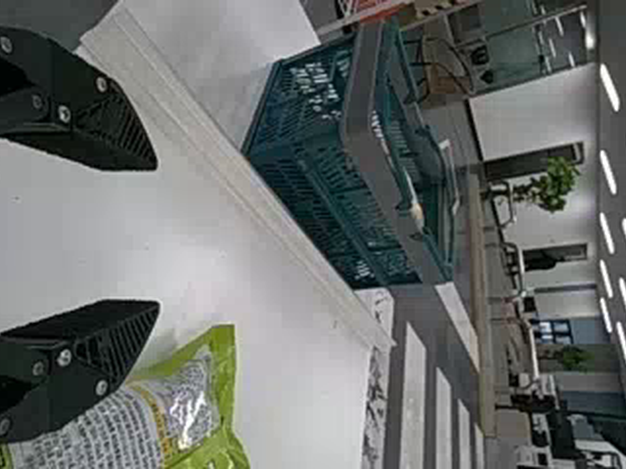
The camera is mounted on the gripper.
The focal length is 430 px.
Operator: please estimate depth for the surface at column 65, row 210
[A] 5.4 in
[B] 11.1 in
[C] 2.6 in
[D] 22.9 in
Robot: [B]
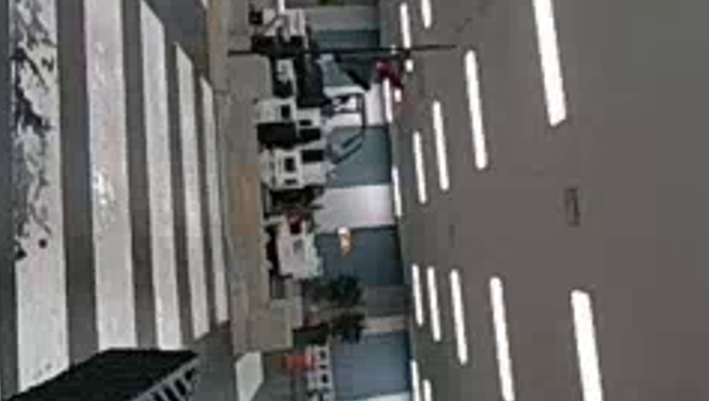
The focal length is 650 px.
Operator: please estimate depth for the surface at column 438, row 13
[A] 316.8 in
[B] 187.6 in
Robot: [A]
